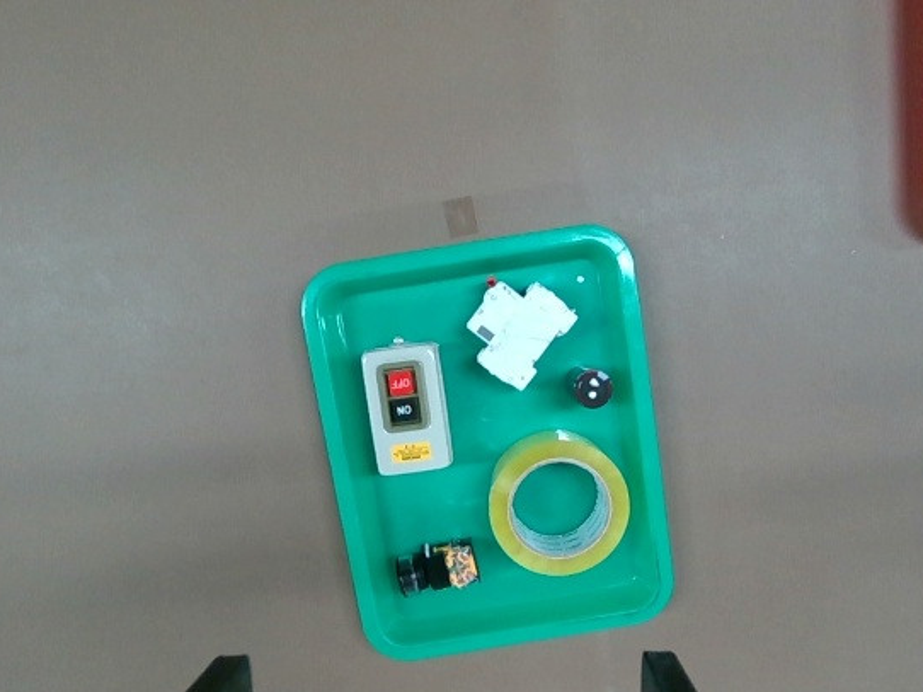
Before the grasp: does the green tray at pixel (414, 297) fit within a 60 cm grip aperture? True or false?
True
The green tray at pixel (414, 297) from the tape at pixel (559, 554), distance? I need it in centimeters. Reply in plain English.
The vector from the green tray at pixel (414, 297) to the tape at pixel (559, 554) has a length of 23.9 cm.
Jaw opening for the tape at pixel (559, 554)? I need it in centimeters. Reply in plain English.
The true width of the tape at pixel (559, 554) is 11.6 cm.
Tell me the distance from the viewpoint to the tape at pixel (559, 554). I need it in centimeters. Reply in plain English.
The tape at pixel (559, 554) has a depth from the camera of 53.2 cm.
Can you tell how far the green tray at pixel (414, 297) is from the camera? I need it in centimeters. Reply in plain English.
The camera is separated from the green tray at pixel (414, 297) by 54.0 cm.
